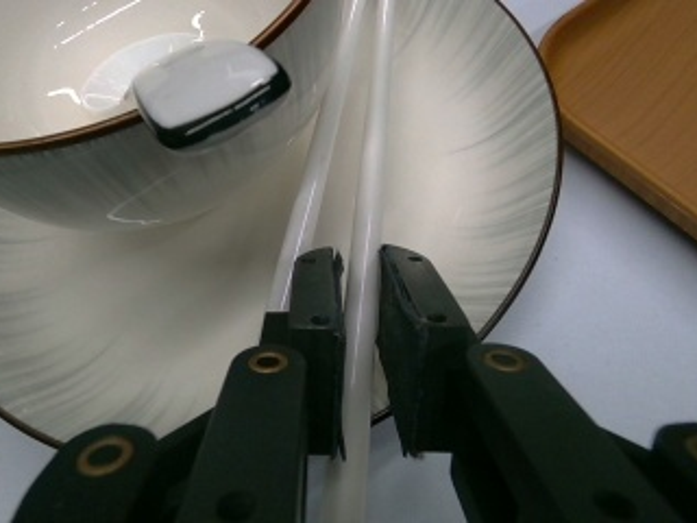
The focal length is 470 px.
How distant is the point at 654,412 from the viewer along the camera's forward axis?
0.401 ft

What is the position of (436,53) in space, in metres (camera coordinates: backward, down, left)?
(-0.156, -0.068, -0.028)

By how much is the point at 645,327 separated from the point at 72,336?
15.4 centimetres

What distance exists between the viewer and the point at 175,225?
143 millimetres

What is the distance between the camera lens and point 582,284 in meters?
0.14

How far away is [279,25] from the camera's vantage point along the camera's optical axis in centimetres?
8.3

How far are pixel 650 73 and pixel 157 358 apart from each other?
178 mm

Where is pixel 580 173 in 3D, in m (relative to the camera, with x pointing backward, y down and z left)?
(-0.152, -0.027, -0.071)

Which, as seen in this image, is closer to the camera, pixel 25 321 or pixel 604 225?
pixel 25 321

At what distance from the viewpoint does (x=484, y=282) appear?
11.3 centimetres

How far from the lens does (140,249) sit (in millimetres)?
140

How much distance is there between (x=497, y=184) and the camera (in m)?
0.13

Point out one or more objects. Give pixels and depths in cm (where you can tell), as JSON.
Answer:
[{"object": "plate", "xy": [454, 164], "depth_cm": 14.4}, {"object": "spoon", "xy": [210, 92], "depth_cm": 5.4}, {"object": "bowl", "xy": [64, 120]}]

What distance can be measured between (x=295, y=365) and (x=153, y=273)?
0.292ft

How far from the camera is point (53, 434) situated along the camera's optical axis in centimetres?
9.8

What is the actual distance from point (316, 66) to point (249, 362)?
0.06 meters

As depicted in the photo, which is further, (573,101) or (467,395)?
(573,101)
